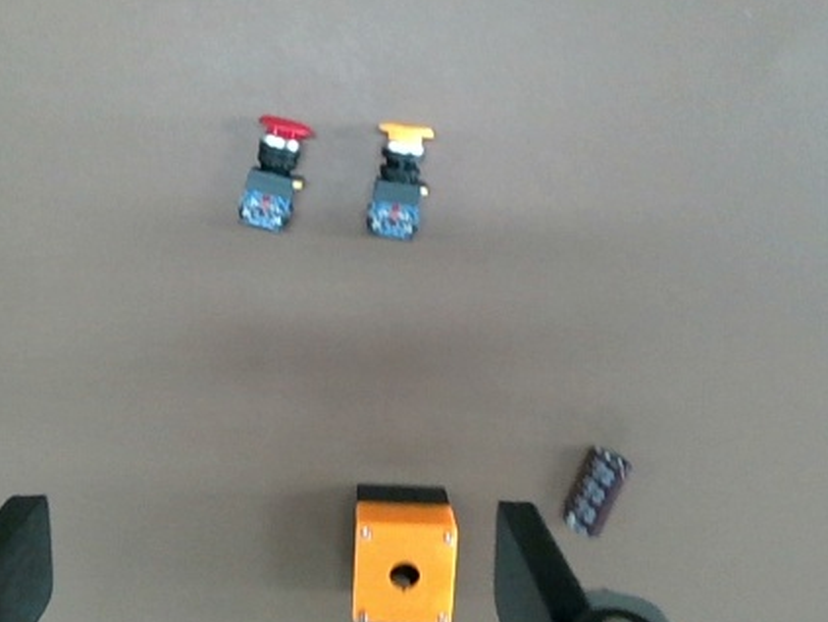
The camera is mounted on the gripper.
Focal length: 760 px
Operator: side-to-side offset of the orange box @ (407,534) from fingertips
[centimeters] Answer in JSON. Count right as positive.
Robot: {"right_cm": 6.8}
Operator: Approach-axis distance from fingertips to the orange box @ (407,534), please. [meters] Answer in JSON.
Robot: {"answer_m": 0.355}
